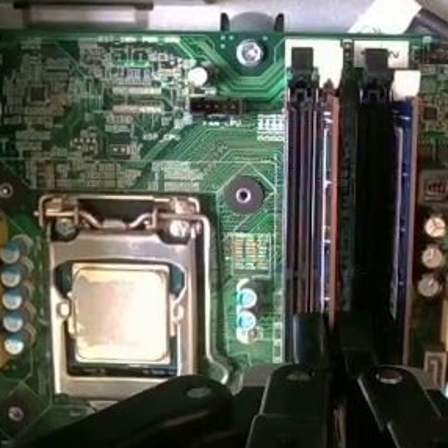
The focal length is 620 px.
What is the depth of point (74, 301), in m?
0.193
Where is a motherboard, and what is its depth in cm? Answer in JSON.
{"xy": [38, 224], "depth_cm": 19.5}
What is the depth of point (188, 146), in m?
0.191
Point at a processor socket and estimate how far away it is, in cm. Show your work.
Location: (118, 326)
Edges: (119, 263), (119, 364)
Span in pixels = 364 − 263 = 101 px
Actual span ≈ 3.3 cm
Depth = focal length × actual span ÷ span in pixels = 620 × 3.3 ÷ 101 = 20.3 cm
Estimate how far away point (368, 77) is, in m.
0.173
